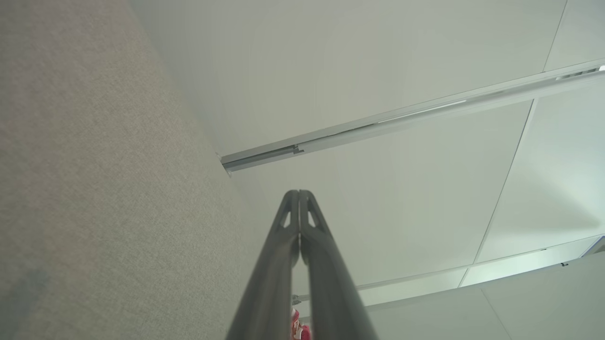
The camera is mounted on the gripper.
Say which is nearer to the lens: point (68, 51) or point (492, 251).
point (68, 51)
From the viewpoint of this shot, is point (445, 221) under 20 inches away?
nope
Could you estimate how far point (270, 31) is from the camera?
~21.9 inches
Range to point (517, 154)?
~31.2 inches
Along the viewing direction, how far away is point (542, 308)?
~45.4 inches
